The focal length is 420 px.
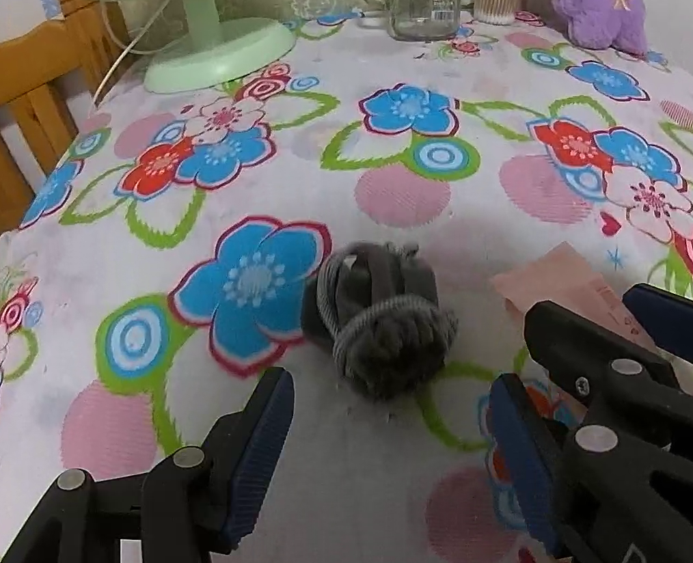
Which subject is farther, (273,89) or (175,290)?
(273,89)

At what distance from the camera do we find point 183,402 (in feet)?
0.545

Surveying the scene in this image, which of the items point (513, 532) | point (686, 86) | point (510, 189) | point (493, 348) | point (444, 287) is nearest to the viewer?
point (513, 532)

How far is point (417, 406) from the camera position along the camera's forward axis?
156 mm

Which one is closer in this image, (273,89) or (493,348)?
(493,348)

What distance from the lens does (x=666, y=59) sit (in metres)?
0.373

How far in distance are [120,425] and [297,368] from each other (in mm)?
86

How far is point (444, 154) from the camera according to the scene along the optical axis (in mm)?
251

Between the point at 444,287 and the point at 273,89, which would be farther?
the point at 273,89

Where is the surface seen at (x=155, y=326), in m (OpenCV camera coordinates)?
(-0.094, 0.023, 0.192)

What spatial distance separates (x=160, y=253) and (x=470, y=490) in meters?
0.196

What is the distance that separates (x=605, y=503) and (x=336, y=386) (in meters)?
0.128

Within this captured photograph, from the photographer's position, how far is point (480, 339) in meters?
0.170

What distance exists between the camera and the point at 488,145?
25.5cm

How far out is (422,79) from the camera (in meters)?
0.322

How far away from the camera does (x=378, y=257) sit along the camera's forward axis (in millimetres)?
165

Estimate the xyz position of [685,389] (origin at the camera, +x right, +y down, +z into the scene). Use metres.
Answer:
(0.149, 0.051, 0.138)

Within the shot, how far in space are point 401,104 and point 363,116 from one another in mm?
33

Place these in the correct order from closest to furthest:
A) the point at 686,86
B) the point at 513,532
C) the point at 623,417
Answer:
the point at 623,417 < the point at 513,532 < the point at 686,86

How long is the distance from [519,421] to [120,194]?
0.284 meters

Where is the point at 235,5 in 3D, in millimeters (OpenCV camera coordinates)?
(-154, -355, 450)

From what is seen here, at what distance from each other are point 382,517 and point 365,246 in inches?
4.13

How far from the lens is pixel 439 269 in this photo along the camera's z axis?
0.642ft
